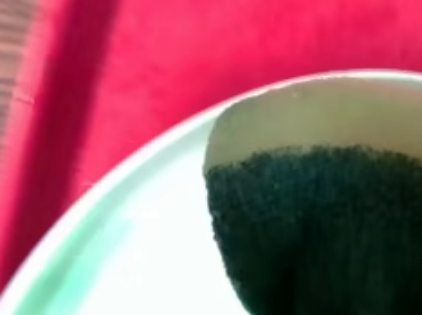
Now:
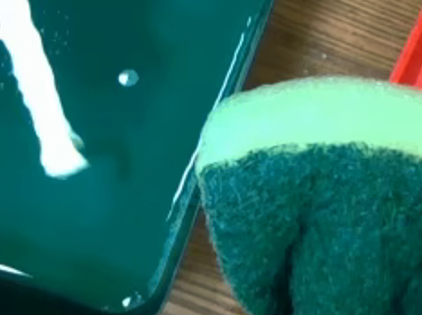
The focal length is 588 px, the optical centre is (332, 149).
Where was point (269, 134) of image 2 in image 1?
moved
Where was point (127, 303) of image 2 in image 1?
out of view
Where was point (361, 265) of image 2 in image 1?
moved
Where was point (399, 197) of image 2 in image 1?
moved
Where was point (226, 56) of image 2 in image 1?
out of view
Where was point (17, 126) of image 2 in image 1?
out of view
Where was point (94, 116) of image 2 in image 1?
out of view
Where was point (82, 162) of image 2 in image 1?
out of view
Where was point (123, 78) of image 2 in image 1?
out of view
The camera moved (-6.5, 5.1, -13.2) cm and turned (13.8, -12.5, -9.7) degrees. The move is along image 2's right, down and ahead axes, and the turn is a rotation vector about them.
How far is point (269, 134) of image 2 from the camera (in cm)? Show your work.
Match in image 1: it moved, so can't triangulate
Estimated depth ≈ 7.3 cm
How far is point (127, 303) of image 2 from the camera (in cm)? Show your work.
Match in image 1: out of view, so can't triangulate
Estimated depth ≈ 24.1 cm
